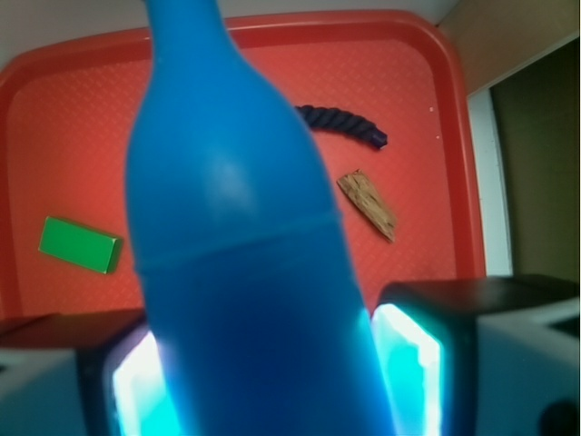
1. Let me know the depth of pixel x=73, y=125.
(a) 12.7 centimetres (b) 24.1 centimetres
(b) 24.1 centimetres
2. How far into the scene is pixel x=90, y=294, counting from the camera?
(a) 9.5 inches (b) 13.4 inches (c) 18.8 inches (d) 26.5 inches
(a) 9.5 inches
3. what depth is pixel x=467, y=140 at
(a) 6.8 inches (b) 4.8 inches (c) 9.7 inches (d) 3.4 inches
(c) 9.7 inches
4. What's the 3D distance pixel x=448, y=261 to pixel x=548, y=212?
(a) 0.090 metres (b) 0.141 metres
(a) 0.090 metres
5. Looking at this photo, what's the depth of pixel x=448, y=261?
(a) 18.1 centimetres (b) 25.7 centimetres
(b) 25.7 centimetres
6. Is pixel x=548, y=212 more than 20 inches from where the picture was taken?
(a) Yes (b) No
(b) No
